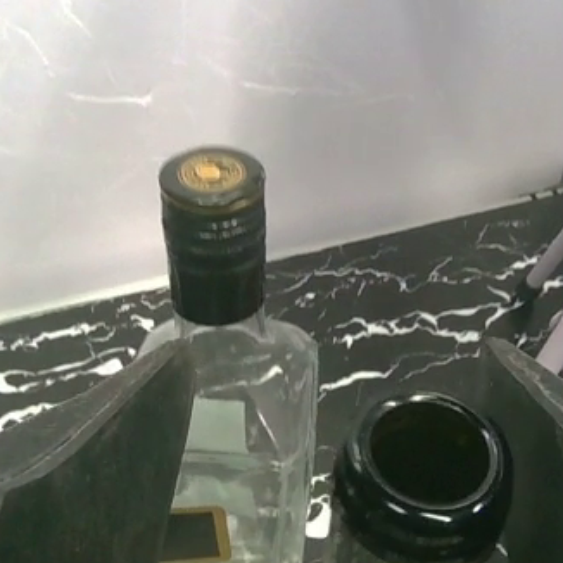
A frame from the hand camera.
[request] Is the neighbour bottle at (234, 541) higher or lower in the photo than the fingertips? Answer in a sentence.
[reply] In the photo, the neighbour bottle at (234, 541) appears lower than the fingertips.
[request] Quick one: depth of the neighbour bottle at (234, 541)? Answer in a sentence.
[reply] I'd say 25 cm.
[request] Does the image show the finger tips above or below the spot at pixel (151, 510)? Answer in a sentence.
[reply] In the image, the finger tips are above the spot at pixel (151, 510).
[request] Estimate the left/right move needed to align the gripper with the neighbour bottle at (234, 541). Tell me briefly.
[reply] Just about 4 cm left.
